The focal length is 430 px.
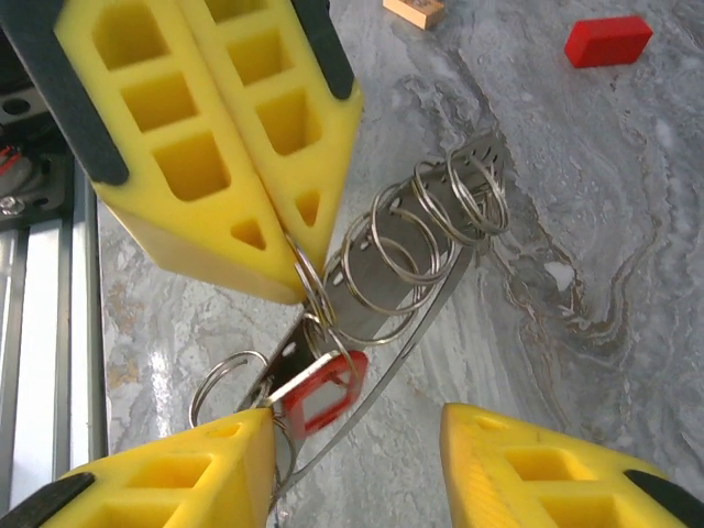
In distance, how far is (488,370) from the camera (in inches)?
9.91

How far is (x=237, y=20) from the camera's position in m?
0.077

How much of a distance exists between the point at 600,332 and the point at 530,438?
22.6 cm

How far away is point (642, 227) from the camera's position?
0.998 ft

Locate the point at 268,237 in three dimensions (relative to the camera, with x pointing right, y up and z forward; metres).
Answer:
(-0.015, 0.005, 0.076)

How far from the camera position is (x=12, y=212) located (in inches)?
11.78

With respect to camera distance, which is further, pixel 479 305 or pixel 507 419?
pixel 479 305

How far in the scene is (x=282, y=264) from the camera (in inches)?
3.04

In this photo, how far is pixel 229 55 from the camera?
0.076 metres

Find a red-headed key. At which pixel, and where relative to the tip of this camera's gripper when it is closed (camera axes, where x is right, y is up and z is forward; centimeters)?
(318, 389), offset (-0.9, 0.6, 0.8)

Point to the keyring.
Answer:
(386,288)

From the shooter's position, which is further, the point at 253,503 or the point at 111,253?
the point at 111,253

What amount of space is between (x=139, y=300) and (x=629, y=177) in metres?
0.366

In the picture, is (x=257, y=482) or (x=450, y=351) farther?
(x=450, y=351)

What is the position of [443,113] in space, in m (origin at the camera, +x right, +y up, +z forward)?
(0.077, 0.128, 0.365)

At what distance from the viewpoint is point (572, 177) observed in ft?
1.076

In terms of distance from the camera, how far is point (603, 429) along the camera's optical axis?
0.235 metres

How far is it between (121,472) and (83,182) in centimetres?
32.9

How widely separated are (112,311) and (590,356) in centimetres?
29.6
